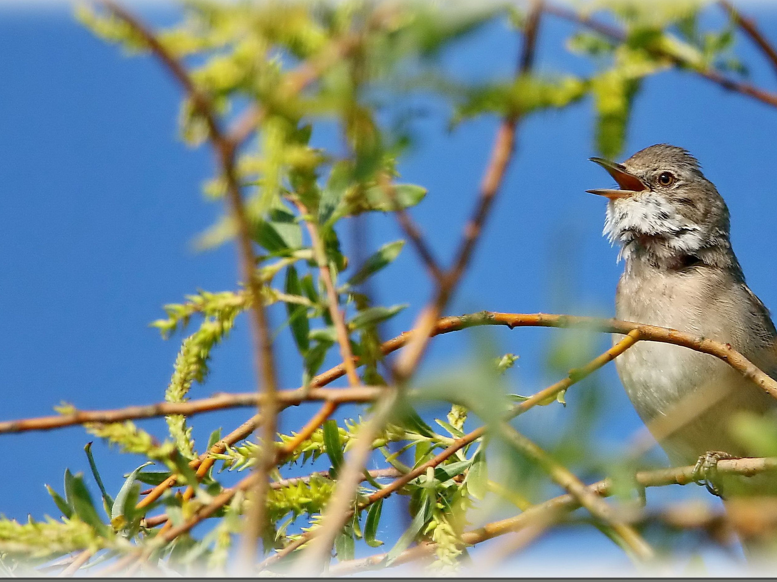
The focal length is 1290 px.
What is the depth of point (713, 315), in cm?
33.8
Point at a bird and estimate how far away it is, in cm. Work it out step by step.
Location: (693, 304)
Endpoints: (645, 150), (719, 494)
Size in the image = √((719 - 645)² + (494 - 150)²) = 352 px
Physical size ≈ 9.5 cm
Depth = focal length × physical size / size in the image = 1290 × 9.5 / 352 = 34.8 cm
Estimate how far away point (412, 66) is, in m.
0.149
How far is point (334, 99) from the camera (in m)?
0.146
